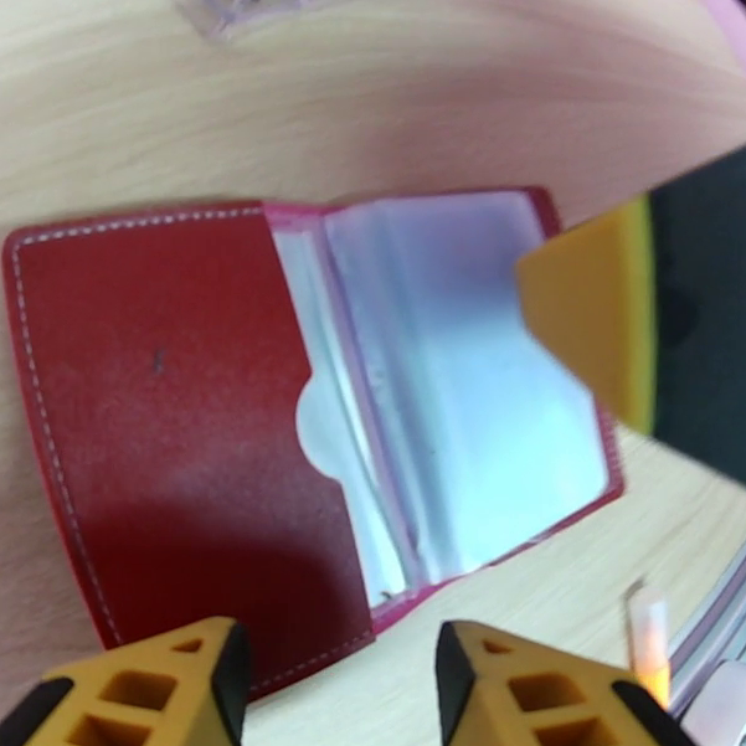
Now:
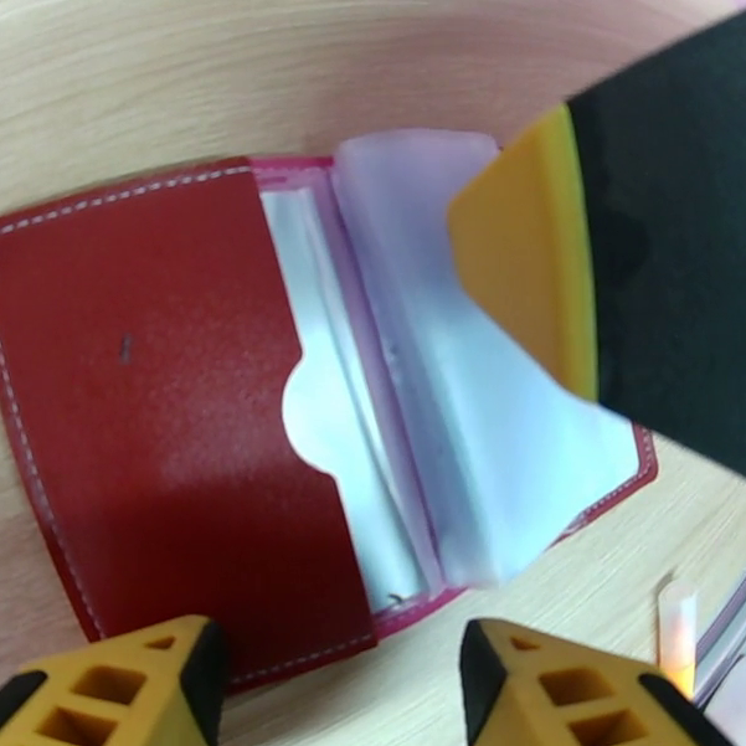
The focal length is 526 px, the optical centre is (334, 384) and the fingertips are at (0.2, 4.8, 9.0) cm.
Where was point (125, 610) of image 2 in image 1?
[141, 607]
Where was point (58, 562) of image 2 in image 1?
[76, 564]
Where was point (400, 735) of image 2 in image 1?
[380, 724]
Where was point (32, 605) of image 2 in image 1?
[53, 599]
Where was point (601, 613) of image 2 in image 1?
[569, 617]
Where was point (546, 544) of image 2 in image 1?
[512, 552]
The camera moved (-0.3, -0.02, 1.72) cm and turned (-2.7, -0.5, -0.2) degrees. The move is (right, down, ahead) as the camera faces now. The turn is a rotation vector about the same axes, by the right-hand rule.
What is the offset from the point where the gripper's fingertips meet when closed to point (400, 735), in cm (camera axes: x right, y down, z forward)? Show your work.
Same point in image 1: (380, 724)
Lens distortion: small
Corrected for the turn = (380, 724) rotated by (2.7, 0.5, 0.2) degrees = (382, 690)
Disparity in y = 690 - 735 = -45 px
Pixels from centre = 690 - 384 = 306 px
Depth = (focal length × move down - pixels from centre × move ahead) / disparity = (526 × (-0.02) - 306 × 1.72) / (-45) = (-10.52 - 526.32) / (-45) = -536.84 / (-45) = 11.9 cm
Right of the camera ≈ 1.8 cm
Down from the camera ≈ 9.7 cm
Offset = (right, down, depth) - fingertips = (1.8, 9.7, 11.9) - (0.2, 4.8, 9.0) = (1.6, 4.9, 2.9) cm
Would the fingertips close on that exact spot? no
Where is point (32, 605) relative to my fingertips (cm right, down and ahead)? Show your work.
Same point in image 1: (53, 599)
Lens distortion: too large to triangulate
Estimated depth ≈ 8.4 cm
Right of the camera ≈ -6.1 cm
Down from the camera ≈ 4.5 cm
Offset = (right, down, depth) - fingertips = (-6.1, 4.5, 8.4) - (0.2, 4.8, 9.0) = (-6.3, -0.3, -0.6) cm
Would the fingertips close on that exact spot? no
